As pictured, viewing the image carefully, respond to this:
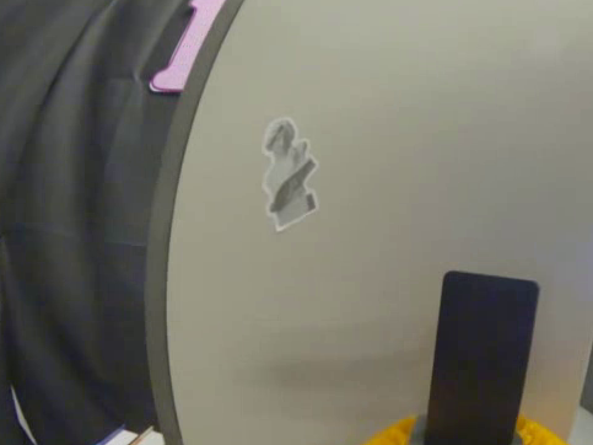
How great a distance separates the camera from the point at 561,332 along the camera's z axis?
12.8 centimetres

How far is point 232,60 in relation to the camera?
0.177 metres

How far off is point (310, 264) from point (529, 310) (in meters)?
0.086

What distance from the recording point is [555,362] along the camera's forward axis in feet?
0.416

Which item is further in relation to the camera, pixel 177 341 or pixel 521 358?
pixel 177 341

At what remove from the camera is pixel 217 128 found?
174mm

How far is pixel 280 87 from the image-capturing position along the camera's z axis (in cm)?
16.8

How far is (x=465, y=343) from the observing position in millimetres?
105

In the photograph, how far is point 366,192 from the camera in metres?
0.154

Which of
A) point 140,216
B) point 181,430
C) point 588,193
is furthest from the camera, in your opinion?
point 140,216

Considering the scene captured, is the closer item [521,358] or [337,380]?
[521,358]

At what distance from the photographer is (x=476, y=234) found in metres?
0.142

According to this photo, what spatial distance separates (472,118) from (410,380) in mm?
128

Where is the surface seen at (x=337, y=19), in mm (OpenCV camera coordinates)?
(10, -111, 168)

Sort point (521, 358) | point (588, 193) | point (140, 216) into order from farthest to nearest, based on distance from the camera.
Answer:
point (140, 216) > point (588, 193) > point (521, 358)

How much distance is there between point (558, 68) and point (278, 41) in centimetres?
13.7

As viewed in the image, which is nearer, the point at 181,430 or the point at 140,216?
the point at 181,430

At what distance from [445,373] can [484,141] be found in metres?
0.106

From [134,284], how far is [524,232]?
0.695 metres

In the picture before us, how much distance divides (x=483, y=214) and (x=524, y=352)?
2.64 inches

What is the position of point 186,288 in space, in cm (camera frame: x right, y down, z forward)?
(-5.1, 3.1, 16.9)

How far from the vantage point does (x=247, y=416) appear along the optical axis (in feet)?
0.520

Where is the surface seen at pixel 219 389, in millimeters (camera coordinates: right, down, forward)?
(-41, 81, 163)
